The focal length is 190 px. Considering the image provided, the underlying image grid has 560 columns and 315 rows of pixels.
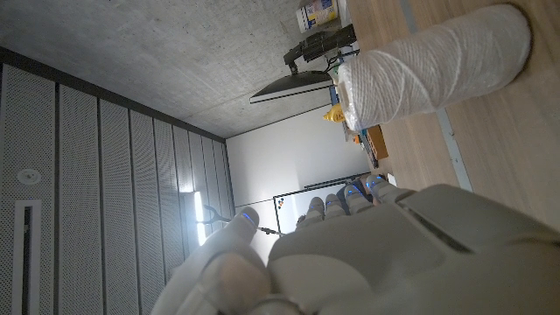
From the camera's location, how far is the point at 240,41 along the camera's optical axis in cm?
122.0

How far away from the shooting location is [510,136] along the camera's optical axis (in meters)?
0.14

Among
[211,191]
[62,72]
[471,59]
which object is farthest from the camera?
[211,191]

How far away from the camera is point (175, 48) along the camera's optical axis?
1.18 metres

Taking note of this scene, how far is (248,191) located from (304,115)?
1.13 meters

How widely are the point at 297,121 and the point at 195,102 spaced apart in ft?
3.76

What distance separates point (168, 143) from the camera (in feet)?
5.92

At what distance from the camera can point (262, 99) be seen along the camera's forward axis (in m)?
0.87

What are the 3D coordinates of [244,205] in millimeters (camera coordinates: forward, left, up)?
(2521, 473, -454)

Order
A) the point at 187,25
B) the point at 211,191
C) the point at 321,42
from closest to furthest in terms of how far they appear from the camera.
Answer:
the point at 321,42, the point at 187,25, the point at 211,191

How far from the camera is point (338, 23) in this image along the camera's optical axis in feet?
3.58

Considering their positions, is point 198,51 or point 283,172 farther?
point 283,172

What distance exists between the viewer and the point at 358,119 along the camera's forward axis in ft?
0.46

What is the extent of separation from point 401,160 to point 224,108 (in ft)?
6.00

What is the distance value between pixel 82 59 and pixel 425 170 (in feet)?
5.64

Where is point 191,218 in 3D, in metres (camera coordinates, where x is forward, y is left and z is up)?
(1.837, 0.850, -0.445)

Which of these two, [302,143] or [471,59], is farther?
[302,143]

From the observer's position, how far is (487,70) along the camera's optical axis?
11.6 cm

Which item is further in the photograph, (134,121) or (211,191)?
(211,191)

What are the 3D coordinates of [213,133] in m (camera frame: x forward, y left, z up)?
(2.439, 0.854, 0.391)

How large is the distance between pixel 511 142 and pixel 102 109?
6.233 feet

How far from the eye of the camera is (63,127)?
3.770 ft

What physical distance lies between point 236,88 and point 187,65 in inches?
17.05
